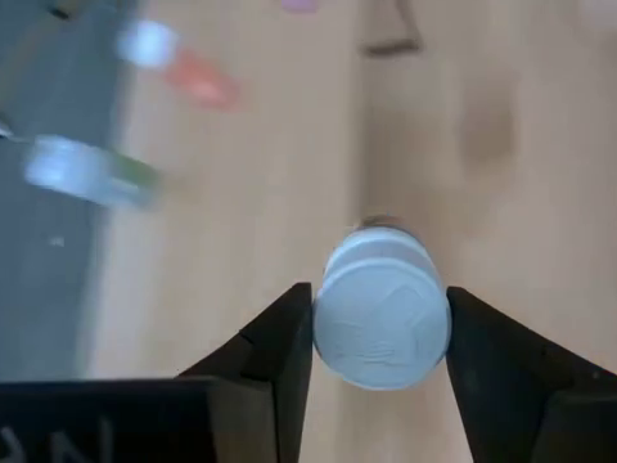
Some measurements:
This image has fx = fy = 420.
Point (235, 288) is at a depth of 253 millimeters.
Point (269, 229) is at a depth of 248 millimeters.
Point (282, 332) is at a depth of 78 millimeters.
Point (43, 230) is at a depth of 1639 millimeters.
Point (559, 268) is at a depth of 300 millimeters.
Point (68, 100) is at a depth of 1666 millimeters.
